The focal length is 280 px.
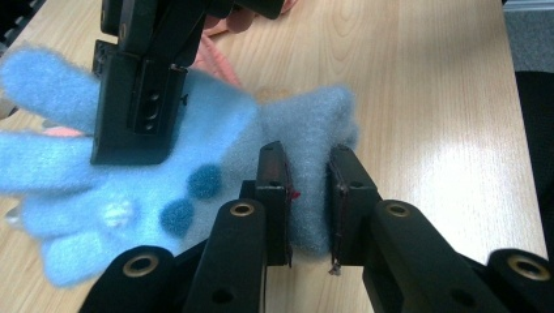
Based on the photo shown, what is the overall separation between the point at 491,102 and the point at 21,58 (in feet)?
0.83

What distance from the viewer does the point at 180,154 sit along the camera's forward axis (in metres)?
0.12

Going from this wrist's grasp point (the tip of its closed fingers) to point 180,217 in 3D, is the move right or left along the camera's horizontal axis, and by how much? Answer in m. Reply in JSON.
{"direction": "left", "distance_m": 0.049}

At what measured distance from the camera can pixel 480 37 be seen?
0.728 ft

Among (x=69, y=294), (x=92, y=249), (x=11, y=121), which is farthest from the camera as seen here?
(x=11, y=121)

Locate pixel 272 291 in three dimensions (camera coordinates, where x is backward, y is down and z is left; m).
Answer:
(-0.176, 0.084, 0.003)

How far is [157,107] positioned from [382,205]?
0.08m

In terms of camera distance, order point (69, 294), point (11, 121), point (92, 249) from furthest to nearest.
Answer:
point (11, 121) > point (69, 294) > point (92, 249)

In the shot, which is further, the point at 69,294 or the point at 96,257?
the point at 69,294

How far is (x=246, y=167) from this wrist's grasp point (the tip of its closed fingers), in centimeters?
2.2

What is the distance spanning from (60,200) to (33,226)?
0.51 inches

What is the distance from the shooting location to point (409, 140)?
7.82 inches

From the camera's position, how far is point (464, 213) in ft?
0.56

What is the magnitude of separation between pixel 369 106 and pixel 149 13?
173 mm

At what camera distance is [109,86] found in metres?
0.09

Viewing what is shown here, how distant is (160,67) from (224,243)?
0.227 ft

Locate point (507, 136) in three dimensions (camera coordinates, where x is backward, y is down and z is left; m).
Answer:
(-0.183, -0.013, -0.150)

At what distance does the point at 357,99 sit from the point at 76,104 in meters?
0.19

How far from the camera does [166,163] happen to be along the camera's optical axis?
0.403 ft

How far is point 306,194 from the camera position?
0.08m

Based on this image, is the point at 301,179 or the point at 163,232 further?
the point at 163,232

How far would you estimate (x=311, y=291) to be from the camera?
17.1cm

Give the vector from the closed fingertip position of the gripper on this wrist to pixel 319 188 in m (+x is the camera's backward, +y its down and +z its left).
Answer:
(0.028, 0.002, -0.003)

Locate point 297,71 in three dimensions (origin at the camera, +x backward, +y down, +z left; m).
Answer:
(-0.254, -0.077, -0.018)

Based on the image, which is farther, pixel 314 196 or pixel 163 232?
pixel 163 232

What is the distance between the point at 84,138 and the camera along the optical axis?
10.3cm

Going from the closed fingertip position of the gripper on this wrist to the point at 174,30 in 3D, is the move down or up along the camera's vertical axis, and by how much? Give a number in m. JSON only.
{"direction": "up", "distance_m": 0.048}
